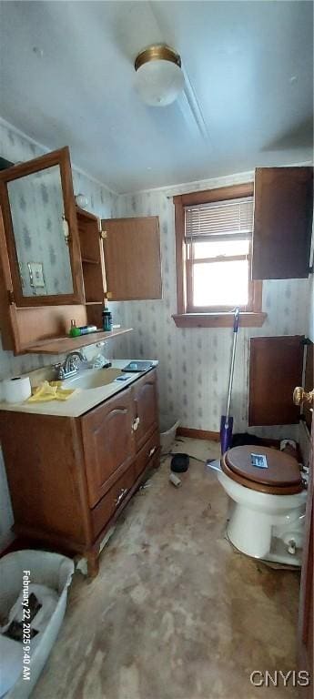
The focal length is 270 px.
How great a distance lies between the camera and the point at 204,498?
5.80ft

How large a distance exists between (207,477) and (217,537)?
0.51m

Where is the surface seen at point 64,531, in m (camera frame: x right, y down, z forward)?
(-0.44, 0.86, 1.29)

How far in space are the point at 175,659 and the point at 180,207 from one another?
257 centimetres

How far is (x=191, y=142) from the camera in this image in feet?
5.08

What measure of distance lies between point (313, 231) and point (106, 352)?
1660 millimetres

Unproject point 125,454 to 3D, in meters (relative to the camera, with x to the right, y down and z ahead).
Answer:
(-0.18, 0.60, 1.55)

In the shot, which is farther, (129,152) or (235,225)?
(235,225)

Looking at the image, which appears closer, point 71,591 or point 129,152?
point 71,591

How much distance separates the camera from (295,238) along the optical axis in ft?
5.29

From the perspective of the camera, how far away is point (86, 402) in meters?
1.24

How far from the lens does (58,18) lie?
0.84 meters

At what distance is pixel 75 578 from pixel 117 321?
1749 millimetres

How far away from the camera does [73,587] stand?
1248mm

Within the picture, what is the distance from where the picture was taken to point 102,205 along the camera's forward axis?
7.05 ft

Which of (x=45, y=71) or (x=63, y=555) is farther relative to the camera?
(x=63, y=555)

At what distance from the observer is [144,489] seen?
1.87 m

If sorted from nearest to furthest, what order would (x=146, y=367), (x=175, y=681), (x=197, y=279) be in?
(x=175, y=681)
(x=146, y=367)
(x=197, y=279)

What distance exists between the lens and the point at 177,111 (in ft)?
4.15

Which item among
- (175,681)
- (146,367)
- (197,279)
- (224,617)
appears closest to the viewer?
(175,681)

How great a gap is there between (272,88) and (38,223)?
1.25 m

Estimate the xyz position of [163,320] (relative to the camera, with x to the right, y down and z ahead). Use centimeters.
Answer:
(6, -26, 241)

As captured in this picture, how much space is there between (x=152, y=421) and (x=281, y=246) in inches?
55.7
